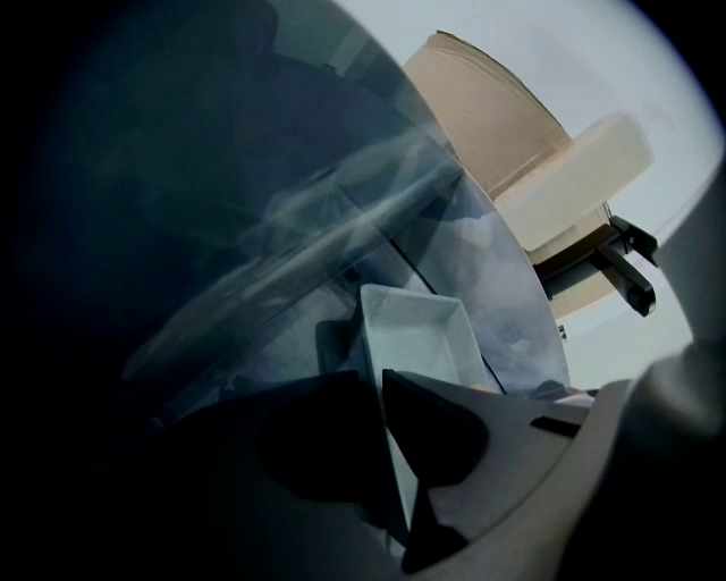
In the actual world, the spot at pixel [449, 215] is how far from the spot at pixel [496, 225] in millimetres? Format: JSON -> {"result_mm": 55}
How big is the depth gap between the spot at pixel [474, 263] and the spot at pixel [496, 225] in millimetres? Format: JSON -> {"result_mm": 36}
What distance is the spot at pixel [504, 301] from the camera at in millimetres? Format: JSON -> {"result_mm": 191}
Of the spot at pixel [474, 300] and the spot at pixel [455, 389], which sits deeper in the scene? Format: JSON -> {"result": "spot at pixel [474, 300]"}
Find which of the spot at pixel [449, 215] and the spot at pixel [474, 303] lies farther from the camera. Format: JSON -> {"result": "spot at pixel [474, 303]"}
